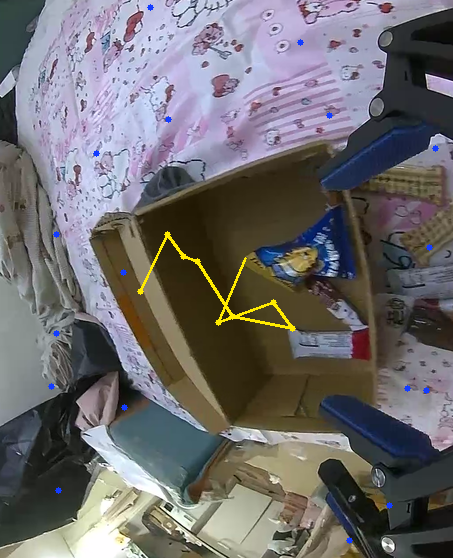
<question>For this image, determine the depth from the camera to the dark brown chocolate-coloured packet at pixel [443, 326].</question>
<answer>Approx. 21.1 cm</answer>
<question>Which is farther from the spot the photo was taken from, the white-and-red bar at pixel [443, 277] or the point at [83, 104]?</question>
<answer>The point at [83, 104]</answer>
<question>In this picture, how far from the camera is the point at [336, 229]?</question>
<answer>Approx. 23.8 cm</answer>
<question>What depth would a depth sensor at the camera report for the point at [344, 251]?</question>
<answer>Approx. 24.5 cm</answer>
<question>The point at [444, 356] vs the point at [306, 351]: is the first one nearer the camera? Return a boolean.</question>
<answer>True</answer>
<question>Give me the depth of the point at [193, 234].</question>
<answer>Approx. 31.2 cm</answer>
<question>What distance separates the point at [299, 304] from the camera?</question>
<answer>Approx. 31.8 cm</answer>
